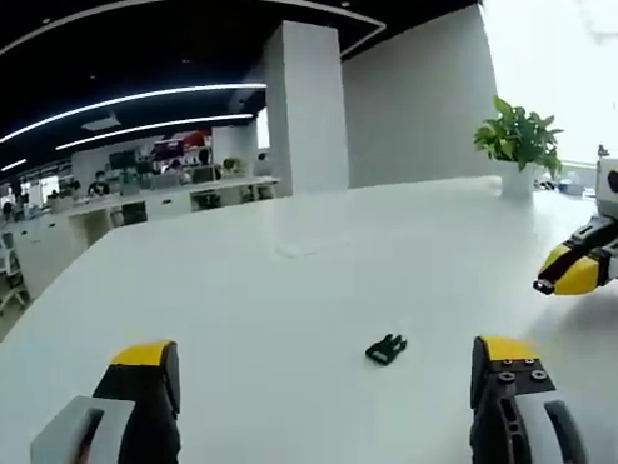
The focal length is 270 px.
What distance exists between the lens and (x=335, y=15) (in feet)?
7.332

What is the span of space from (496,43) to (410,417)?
9.278 feet

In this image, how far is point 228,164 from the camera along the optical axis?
4.707 m

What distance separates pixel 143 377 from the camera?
6.9 cm

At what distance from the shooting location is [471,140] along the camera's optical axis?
2.035 m

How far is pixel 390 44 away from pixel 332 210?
2967 millimetres

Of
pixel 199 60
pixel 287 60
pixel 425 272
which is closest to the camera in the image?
pixel 425 272

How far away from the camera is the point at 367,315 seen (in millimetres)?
229

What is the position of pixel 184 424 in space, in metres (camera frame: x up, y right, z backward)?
(-0.118, -0.077, -0.117)

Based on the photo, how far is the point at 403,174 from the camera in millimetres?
2911

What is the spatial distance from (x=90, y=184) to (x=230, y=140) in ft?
11.005

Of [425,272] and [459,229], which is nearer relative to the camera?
[425,272]

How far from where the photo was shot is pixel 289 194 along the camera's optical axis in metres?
2.816

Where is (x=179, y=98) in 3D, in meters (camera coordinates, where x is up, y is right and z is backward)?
(2.469, -2.449, -4.082)

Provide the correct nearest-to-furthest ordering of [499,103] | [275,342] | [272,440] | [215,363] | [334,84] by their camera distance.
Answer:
[272,440]
[215,363]
[275,342]
[499,103]
[334,84]

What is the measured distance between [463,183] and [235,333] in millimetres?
1257

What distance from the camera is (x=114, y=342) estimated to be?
7.39 inches

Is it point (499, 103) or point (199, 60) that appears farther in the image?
point (199, 60)

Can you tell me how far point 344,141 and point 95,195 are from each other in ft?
16.838

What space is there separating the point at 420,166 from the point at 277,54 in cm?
202.0

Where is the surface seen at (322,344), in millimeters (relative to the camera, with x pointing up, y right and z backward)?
(-89, 10, -197)

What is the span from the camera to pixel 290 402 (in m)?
0.141

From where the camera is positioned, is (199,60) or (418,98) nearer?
(418,98)
